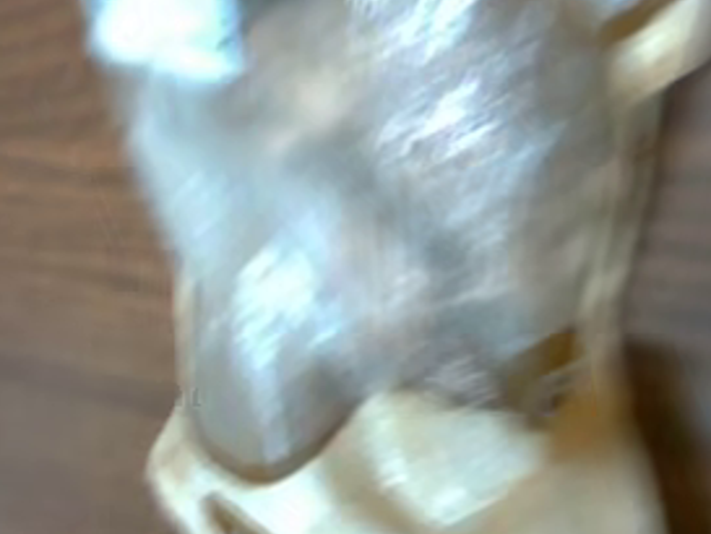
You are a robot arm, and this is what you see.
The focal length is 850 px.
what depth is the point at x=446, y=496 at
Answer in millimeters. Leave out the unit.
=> 165
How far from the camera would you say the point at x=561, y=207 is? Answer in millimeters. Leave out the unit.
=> 145
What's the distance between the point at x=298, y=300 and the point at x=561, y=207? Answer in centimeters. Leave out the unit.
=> 5.5
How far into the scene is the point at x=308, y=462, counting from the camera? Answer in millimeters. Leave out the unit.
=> 173
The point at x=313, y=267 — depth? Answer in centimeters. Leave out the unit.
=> 16.5
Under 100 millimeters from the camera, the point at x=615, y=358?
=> No.
